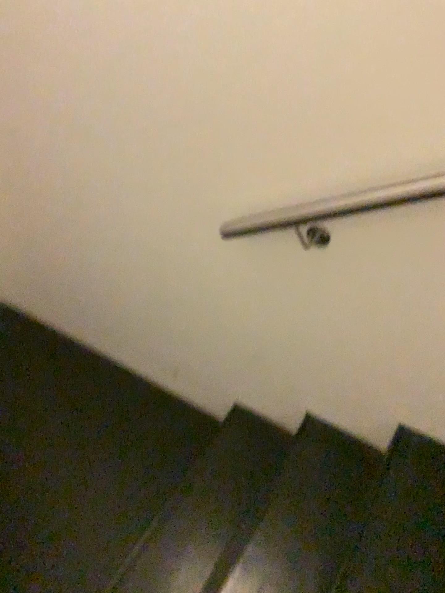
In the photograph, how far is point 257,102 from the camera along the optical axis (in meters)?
1.05

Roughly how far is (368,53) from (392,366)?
2.45 ft

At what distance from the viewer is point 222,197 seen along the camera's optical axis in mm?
1246

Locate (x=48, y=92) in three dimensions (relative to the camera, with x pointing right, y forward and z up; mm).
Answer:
(-469, 1358, 536)

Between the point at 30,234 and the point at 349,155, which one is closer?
the point at 349,155

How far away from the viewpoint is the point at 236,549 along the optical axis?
4.72ft

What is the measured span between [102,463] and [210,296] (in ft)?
2.84

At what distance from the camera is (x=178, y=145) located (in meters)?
1.22

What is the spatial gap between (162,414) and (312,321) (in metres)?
0.97

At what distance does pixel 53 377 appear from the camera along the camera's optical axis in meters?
2.21

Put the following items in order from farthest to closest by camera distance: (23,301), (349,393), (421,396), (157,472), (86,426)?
1. (23,301)
2. (86,426)
3. (157,472)
4. (349,393)
5. (421,396)

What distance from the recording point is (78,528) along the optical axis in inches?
67.8

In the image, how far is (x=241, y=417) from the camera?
1821 millimetres

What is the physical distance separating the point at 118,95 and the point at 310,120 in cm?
50

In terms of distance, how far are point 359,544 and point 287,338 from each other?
57 cm

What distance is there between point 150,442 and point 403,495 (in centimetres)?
100

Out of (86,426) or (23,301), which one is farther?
(23,301)

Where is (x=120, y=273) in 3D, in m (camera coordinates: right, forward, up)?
(-0.34, 1.68, 0.06)

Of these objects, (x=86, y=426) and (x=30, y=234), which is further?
(x=86, y=426)

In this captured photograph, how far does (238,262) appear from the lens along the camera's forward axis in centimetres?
135

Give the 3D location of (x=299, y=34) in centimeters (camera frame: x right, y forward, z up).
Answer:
(15, 95, 49)

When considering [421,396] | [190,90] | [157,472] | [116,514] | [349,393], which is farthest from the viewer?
[157,472]

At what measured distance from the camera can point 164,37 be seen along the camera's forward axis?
3.56 feet
